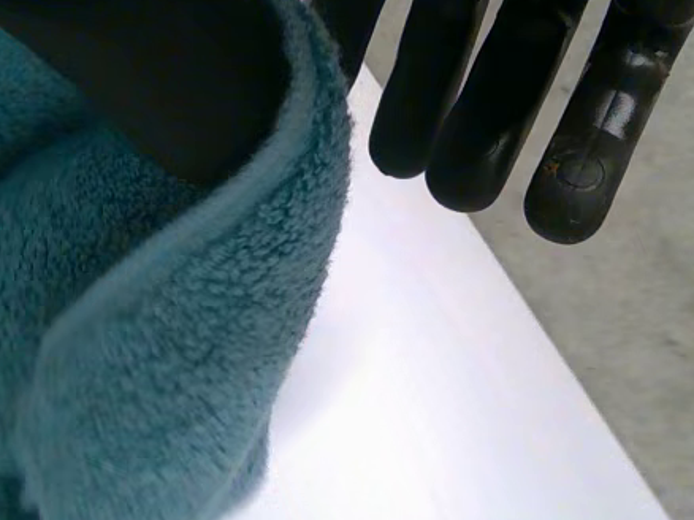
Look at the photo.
Prompt: Say the depth of the point at [477, 279]. [mm]
Response: 637 millimetres

Prompt: Say the depth of the point at [539, 355]. [mm]
Response: 649 millimetres

Prompt: Say the depth of the point at [396, 376]. [mm]
Response: 449 millimetres

Prompt: Say the depth of the point at [290, 487]. [mm]
Response: 332 millimetres

Prompt: Say the depth of the point at [553, 273]. [mm]
Response: 682 millimetres

Prompt: Say the depth of the point at [501, 260]. [mm]
Response: 708 millimetres

Prompt: Estimate the distance that separates the point at [553, 273] and the point at [477, 279]. [mm]
Response: 105 millimetres

Prompt: Is the point at [599, 311] less than 470 millimetres from the camera? True or false?
Response: False

